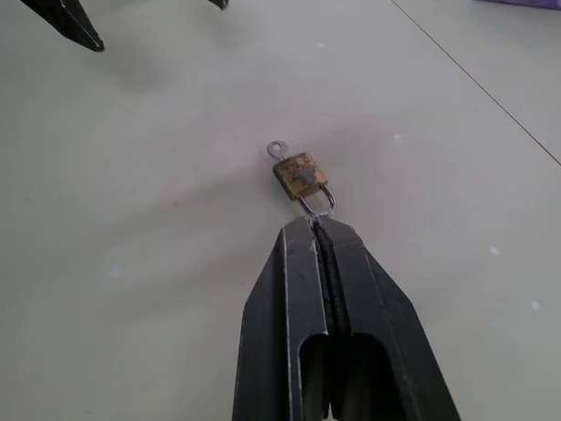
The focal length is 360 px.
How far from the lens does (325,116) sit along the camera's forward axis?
0.251 metres

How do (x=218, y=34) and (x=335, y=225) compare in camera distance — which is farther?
(x=218, y=34)

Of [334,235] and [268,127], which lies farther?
[268,127]

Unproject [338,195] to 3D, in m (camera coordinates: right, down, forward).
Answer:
(0.035, -0.009, 0.220)

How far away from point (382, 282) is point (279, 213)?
14.2 centimetres

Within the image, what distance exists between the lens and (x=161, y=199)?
0.658 ft

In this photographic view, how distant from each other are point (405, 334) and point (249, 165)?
0.572 ft

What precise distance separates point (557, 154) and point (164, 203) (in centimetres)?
28.3

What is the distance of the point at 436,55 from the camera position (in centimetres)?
31.1

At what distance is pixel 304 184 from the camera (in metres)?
0.205

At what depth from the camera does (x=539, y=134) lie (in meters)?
0.275

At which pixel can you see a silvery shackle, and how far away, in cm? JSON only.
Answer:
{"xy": [316, 202], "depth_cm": 21.3}

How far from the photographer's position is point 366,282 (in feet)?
0.218

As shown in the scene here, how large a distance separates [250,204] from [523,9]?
14.19 inches

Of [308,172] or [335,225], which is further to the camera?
[308,172]

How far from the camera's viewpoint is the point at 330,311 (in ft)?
0.208

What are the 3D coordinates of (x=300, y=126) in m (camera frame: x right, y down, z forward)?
(0.014, -0.057, 0.244)

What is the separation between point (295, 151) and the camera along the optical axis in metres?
0.233
